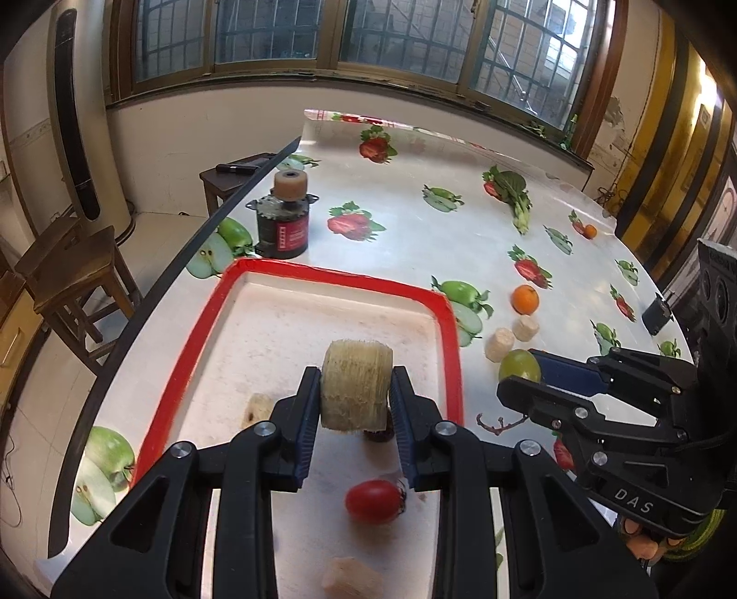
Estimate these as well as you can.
Estimate the camera's range to the fruit-printed tablecloth at [414, 240]. Report lengths in cm. -> Maybe 36 cm.
Using depth, how far is the tan cylinder at [357, 386] from the small motor at [283, 221], in cm? -> Straight line: 21 cm.
In this image, is the red-rimmed tray at [193, 349] over 40 cm away from the camera? -> no
quick check: point [472, 346] or point [293, 486] closer to cam? -> Point [293, 486] sits closer.
Could you estimate how far the small motor at [283, 221] is from the camera, in cm? -> It's roughly 27 cm from the lens.
What's nearer the camera in this picture, the tomato at [374, 501] or the tan cylinder at [357, 386]? -> That's the tan cylinder.
What's the depth to point [350, 105], in cm? -> Roughly 105 cm from the viewpoint.
How far is point [405, 328] from where the picture was taken, in cm? -> About 26 cm from the camera.
